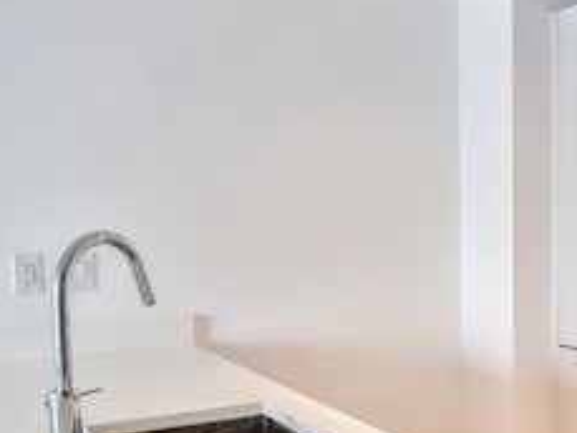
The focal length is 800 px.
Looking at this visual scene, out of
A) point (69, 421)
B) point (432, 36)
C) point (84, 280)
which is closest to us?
point (69, 421)

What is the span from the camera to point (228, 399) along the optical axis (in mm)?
1807

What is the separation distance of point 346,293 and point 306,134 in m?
0.57

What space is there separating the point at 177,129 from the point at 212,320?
612 mm

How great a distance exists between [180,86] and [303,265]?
0.69 metres

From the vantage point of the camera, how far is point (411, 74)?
3.00 m

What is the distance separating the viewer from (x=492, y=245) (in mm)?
2895

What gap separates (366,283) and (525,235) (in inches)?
23.8

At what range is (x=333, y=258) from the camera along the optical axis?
9.40 ft

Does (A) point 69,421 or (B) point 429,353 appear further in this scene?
(B) point 429,353

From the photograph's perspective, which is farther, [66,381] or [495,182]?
[495,182]

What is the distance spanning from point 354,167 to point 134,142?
733mm

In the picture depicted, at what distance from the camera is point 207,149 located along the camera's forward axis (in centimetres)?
271

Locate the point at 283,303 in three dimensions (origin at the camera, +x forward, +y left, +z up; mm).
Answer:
(2790, 6, -298)

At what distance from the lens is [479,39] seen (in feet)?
9.77

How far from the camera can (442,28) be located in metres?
3.05

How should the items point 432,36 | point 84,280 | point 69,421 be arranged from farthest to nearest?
point 432,36
point 84,280
point 69,421

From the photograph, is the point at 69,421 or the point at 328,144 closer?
the point at 69,421

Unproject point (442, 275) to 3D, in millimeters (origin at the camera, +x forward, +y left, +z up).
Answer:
(3026, -589, -226)

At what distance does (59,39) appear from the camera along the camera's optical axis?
2566mm

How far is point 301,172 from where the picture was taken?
282 centimetres

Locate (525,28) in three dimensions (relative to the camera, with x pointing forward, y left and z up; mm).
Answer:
(2837, -852, 680)

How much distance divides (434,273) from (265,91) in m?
0.90
